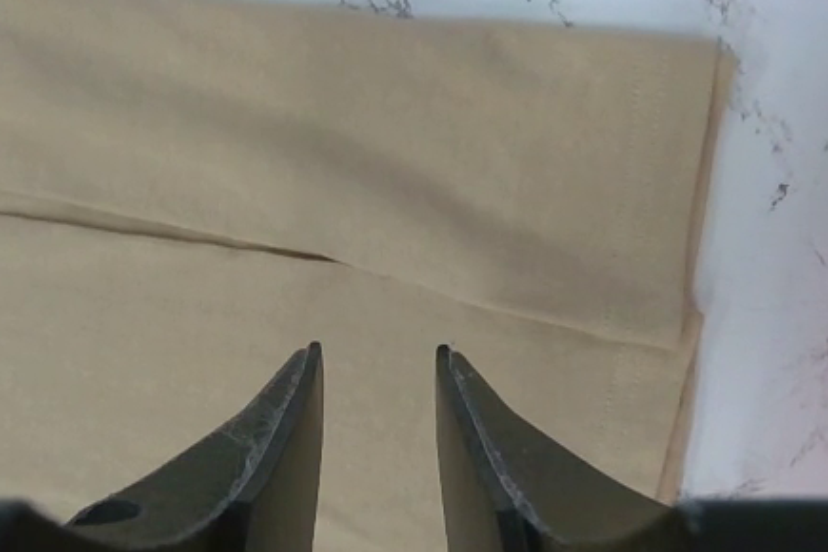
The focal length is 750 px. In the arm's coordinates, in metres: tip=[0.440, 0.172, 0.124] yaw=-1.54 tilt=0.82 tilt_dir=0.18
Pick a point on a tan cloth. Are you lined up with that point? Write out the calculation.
Tan cloth: pixel (493, 177)
Spot straight below the gripper: (429, 306)
Offset right in the image ≈ 0.022 m
Offset up in the image ≈ 0.043 m
Image right, in the arm's axes = (cos(yaw), sin(yaw)) = (cos(-1.54), sin(-1.54)) = (0.031, -1.000)
Image up, in the arm's axes = (-sin(yaw), cos(yaw)) = (1.000, 0.031)
Move = offset right × image right + offset up × image up = 0.022 × (0.031, -1.000) + 0.043 × (1.000, 0.031) = (0.044, -0.021) m
New position = tip + move = (0.440, 0.172) + (0.044, -0.021) = (0.484, 0.151) m
Length of the move = √(0.044² + (-0.021)²) = 0.049 m
Lined up (within 0.02 m)? 0.049 ≥ 0.02, so no
